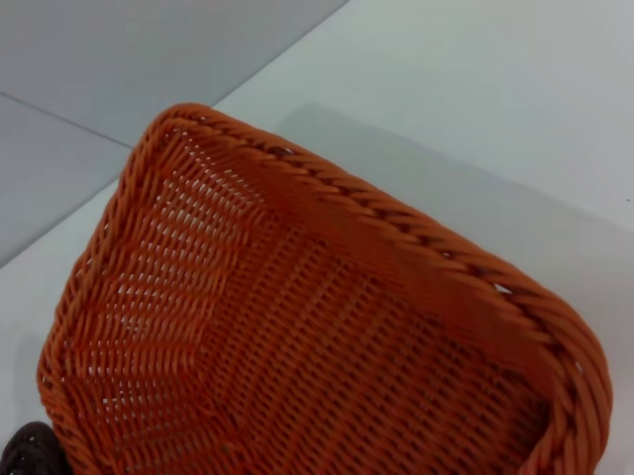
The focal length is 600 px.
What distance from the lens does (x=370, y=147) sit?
35.3 centimetres

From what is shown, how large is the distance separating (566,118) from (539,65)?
0.118 ft

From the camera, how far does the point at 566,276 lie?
0.267m

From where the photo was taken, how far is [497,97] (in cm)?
31.8

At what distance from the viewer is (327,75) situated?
1.291 ft

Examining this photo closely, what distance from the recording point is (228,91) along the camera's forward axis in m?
0.439

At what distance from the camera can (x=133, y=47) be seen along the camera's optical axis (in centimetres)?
38.5

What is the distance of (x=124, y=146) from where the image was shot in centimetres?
45.1

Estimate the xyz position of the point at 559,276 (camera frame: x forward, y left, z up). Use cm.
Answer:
(26.8, -10.5, -1.7)

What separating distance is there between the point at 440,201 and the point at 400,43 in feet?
0.373

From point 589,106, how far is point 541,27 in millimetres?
57

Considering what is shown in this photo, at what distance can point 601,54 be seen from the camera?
0.295 m

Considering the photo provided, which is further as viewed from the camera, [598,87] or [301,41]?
[301,41]

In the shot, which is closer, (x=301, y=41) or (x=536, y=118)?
(x=536, y=118)

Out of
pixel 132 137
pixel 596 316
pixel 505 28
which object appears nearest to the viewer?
pixel 596 316

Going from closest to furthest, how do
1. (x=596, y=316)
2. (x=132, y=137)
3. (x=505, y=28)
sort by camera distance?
(x=596, y=316) < (x=505, y=28) < (x=132, y=137)

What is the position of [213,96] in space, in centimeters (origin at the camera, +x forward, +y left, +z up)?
(43.8, 8.0, 10.4)

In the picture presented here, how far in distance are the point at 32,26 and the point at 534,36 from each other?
0.282 m

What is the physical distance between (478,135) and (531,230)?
63 mm

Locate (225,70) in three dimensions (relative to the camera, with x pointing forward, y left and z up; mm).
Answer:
(423, 69, 118)

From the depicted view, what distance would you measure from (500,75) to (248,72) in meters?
0.187

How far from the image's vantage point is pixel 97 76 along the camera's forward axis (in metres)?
0.395

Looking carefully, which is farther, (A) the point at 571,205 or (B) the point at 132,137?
(B) the point at 132,137
